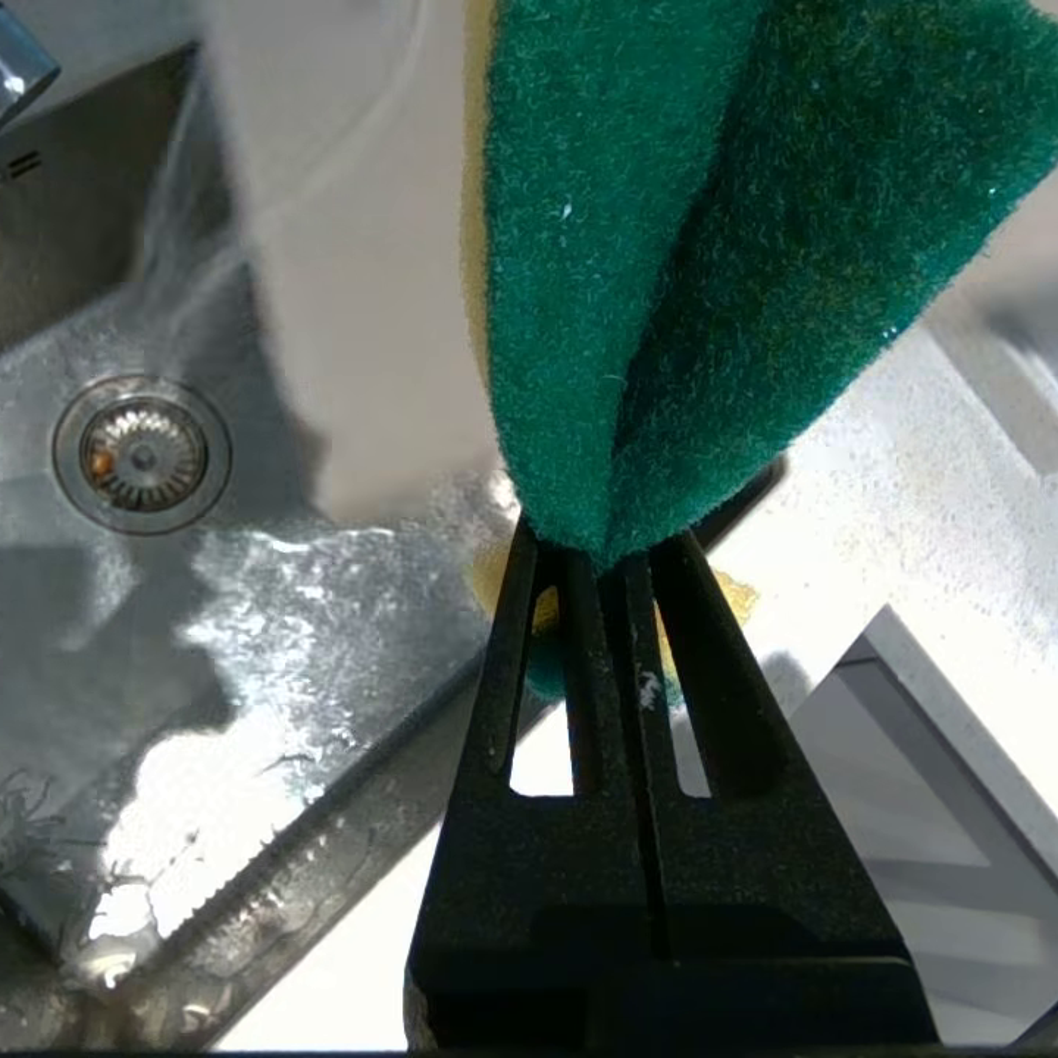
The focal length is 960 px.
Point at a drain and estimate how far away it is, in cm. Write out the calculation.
Location: (144, 445)
Opposite edges: (55, 454), (229, 454)
Apparent size = 229 − 55 = 174 px
True size ≈ 11.2 cm
Distance = focal length × true size ÷ apparent size = 960 × 11.2 ÷ 174 = 61.8 cm
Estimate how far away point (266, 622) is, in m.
0.65
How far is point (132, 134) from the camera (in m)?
0.54
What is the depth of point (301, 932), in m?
0.42
